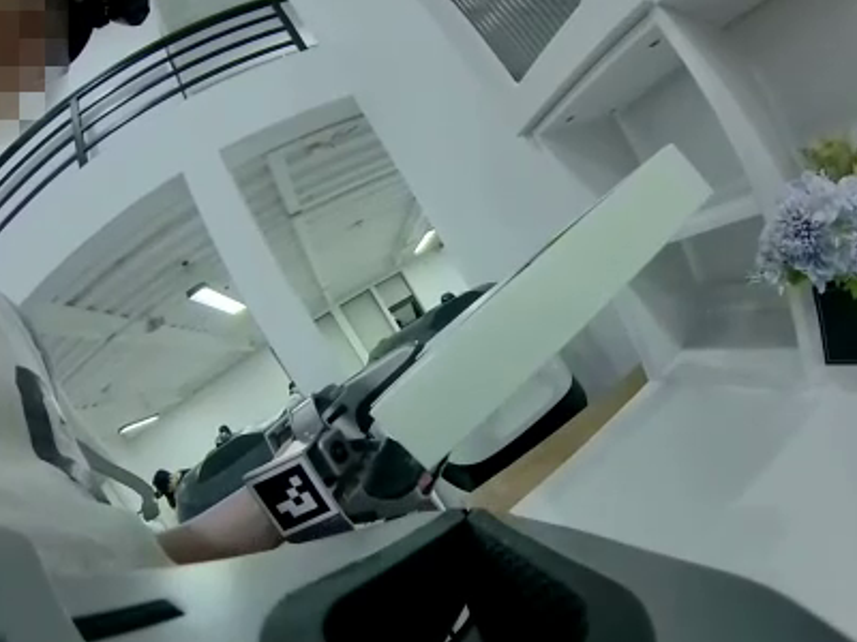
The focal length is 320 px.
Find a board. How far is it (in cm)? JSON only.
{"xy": [534, 313], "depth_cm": 22.0}
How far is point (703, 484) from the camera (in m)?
0.306
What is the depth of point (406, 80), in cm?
101.0
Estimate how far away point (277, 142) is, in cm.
147.5
